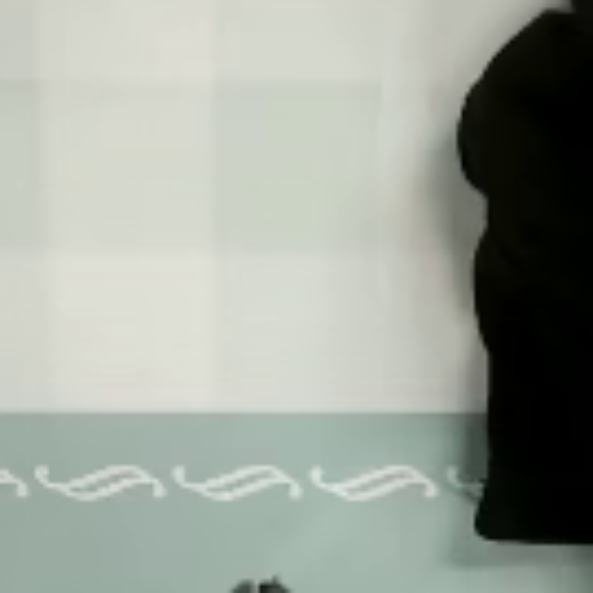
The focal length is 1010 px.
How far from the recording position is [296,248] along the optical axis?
0.273 meters

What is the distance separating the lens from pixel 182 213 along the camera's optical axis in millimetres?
269

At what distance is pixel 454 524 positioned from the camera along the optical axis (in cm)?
28.5

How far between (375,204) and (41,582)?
0.142 m

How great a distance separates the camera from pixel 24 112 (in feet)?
0.859

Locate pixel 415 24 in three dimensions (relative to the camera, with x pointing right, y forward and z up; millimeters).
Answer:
(30, 267, 68)

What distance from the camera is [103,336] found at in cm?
27.2

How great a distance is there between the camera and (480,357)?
0.281 m

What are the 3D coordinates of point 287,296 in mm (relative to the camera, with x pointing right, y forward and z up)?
(-2, 275, 0)

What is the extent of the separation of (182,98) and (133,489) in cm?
10.7

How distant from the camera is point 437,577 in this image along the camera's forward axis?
0.941 feet

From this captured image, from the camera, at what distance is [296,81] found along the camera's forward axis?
0.267 meters

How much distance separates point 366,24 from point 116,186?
7.6 cm

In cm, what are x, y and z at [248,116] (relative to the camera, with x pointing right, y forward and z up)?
(-1.3, 26.7, 4.6)

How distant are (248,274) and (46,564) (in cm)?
10.1

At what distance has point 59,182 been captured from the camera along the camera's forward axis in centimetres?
26.5

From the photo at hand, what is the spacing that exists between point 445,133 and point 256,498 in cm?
11.1

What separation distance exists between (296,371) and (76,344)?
6.1 centimetres
